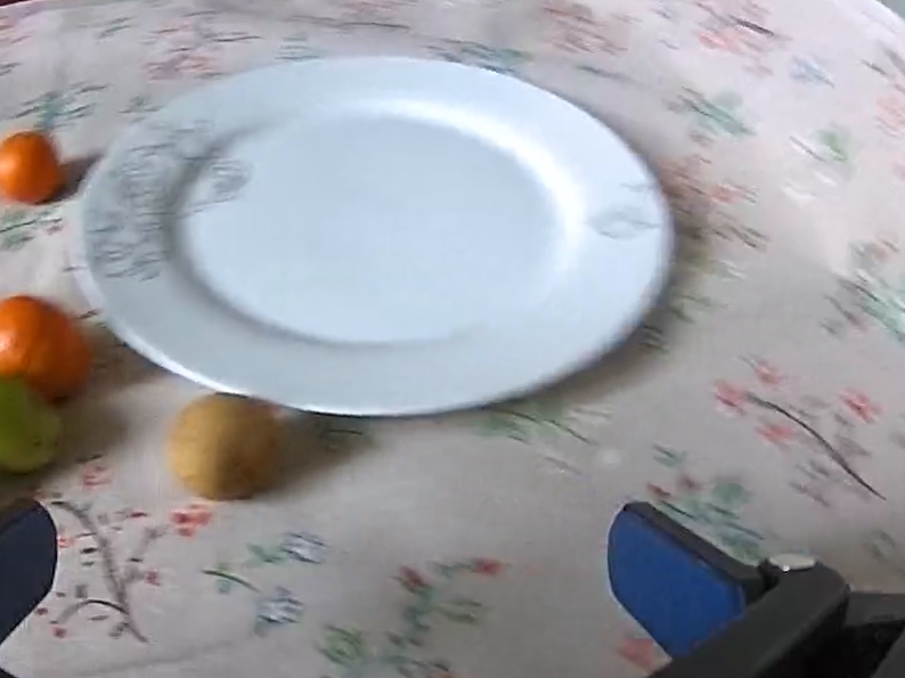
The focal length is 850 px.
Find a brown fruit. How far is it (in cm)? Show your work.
Pixel: (226, 441)
Opposite edges: (166, 447), (279, 447)
Size in pixels = 279 − 166 = 113 px
True size ≈ 2.9 cm
Distance from the camera = focal length × true size / size in pixels = 850 × 2.9 / 113 = 21.8 cm
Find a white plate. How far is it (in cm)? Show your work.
Pixel: (327, 236)
Opposite edges: (83, 252), (670, 221)
Size in pixels = √((670 − 83)² + (252 − 221)²) = 588 px
True size ≈ 19.9 cm
Distance from the camera = focal length × true size / size in pixels = 850 × 19.9 / 588 = 28.8 cm
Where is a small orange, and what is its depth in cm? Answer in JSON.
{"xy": [30, 339], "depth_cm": 22.9}
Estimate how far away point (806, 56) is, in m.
0.297
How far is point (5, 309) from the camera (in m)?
0.234
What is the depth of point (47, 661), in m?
0.181
